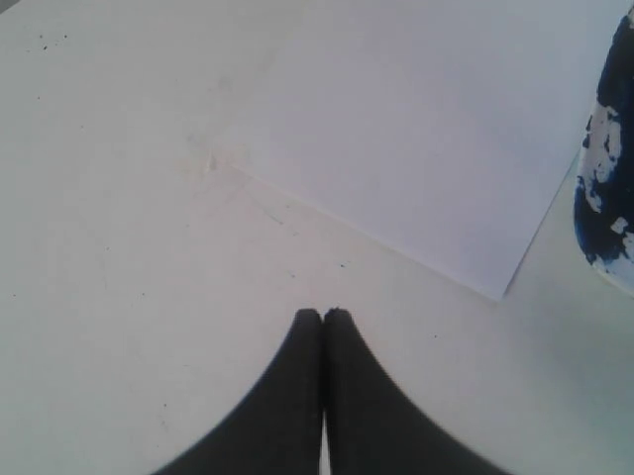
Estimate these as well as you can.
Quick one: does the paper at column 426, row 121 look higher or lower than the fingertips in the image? Higher
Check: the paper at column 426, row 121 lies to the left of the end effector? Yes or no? No
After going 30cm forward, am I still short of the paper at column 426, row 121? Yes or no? No
